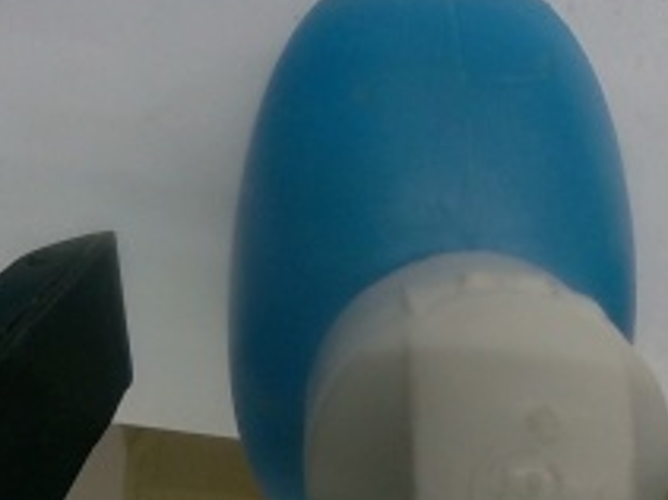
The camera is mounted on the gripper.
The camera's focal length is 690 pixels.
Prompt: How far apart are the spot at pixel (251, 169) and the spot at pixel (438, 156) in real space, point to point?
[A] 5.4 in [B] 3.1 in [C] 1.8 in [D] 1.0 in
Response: D

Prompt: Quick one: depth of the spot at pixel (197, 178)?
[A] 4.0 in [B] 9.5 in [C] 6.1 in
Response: B

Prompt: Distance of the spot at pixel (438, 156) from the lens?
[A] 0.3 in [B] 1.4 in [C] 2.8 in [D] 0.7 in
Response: C

